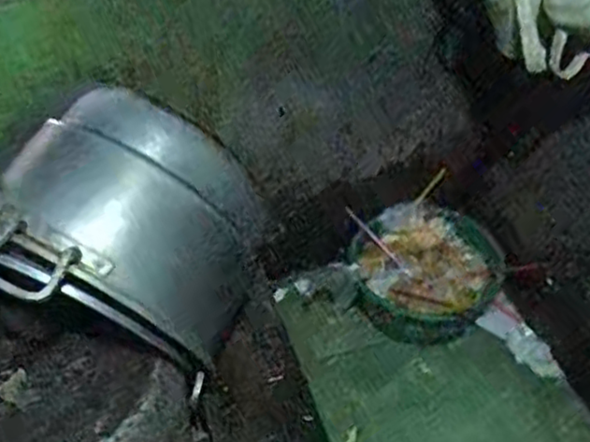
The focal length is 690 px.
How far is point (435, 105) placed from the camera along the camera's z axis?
112.5cm

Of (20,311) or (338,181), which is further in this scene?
(338,181)

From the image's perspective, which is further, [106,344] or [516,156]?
[516,156]

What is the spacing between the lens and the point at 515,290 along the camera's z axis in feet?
3.663

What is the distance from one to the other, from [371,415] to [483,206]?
391 millimetres

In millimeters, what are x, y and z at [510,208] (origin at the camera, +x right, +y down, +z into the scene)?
(336, -18, 1137)

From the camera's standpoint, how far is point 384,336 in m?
1.096

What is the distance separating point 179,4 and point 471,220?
1.985 ft

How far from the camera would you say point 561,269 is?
105.4 centimetres

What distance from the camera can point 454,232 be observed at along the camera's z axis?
1190 mm

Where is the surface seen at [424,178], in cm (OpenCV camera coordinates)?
(21.2, -6.8, 118.0)

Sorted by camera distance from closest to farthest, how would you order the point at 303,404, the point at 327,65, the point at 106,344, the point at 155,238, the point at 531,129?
the point at 155,238 < the point at 106,344 < the point at 303,404 < the point at 327,65 < the point at 531,129

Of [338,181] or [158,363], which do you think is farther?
[338,181]

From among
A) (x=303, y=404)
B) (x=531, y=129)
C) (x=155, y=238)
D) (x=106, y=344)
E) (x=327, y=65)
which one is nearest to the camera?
(x=155, y=238)

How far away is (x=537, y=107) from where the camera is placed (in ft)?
3.708

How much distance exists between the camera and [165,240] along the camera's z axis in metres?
0.644

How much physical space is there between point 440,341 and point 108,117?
0.669 metres

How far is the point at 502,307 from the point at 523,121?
29.5 centimetres

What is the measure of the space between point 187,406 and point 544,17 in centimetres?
52.6

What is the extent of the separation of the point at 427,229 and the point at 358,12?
1.291ft

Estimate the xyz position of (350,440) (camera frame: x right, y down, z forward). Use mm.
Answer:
(79, 317, 1005)

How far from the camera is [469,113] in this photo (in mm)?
1138

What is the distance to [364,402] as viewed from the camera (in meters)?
1.046
